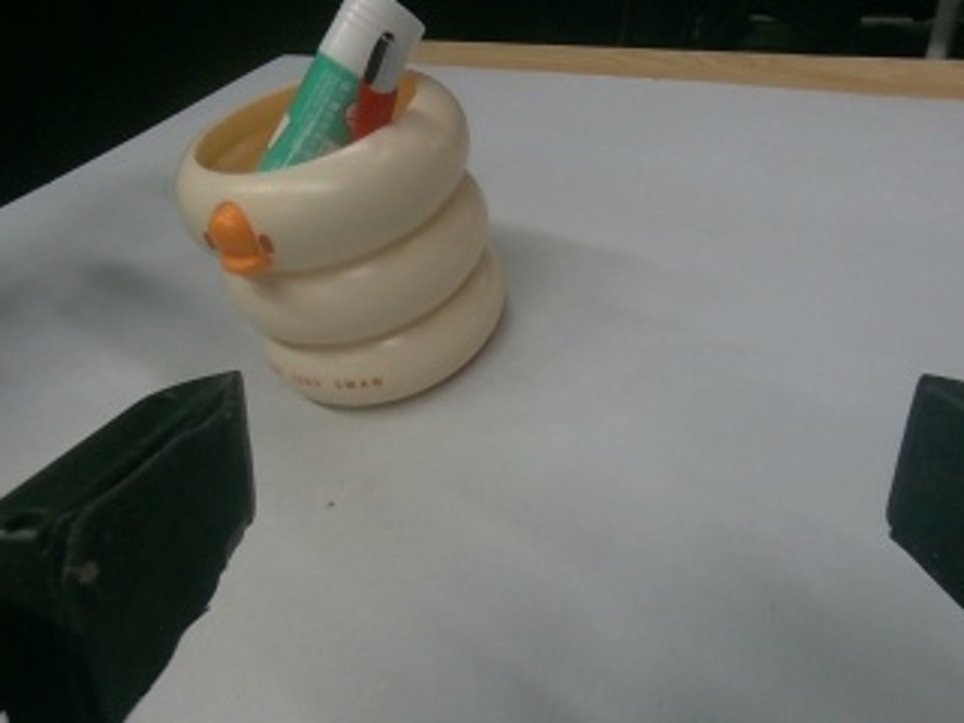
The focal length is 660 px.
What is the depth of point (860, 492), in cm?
19.1
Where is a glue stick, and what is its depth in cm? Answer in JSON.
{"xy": [314, 131], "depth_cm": 20.0}
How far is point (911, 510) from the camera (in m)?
0.08
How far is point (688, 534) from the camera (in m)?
0.19
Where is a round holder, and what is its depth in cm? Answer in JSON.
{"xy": [344, 236], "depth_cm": 19.8}
